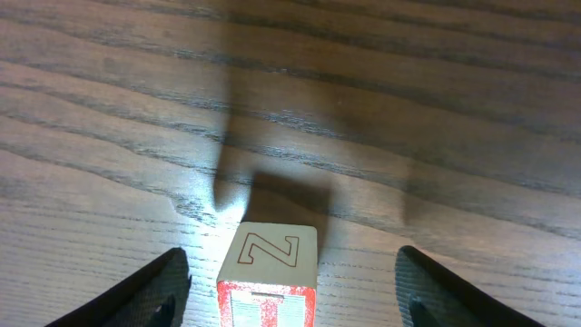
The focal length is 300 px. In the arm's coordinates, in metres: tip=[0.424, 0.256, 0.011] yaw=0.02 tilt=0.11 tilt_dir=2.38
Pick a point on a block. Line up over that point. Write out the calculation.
Block: at (267, 276)
Going straight down, the gripper lands at: (287, 270)
Offset right in the picture ≈ -0.006 m
Offset up in the picture ≈ 0.003 m
Picture right, in the arm's axes = (cos(yaw), sin(yaw)) = (cos(0.02), sin(0.02)) = (1.000, 0.020)
Picture up, in the arm's axes = (-sin(yaw), cos(yaw)) = (-0.020, 1.000)
Move = offset right × picture right + offset up × picture up = -0.006 × (1.000, 0.020) + 0.003 × (-0.020, 1.000) = (-0.006, 0.003) m
Target = tip + move = (0.424, 0.256) + (-0.006, 0.003) = (0.418, 0.259) m
Length of the move = √((-0.006)² + 0.003²) = 0.007 m
Lined up to begin with (within 0.02 m)? 0.007 < 0.02, so yes
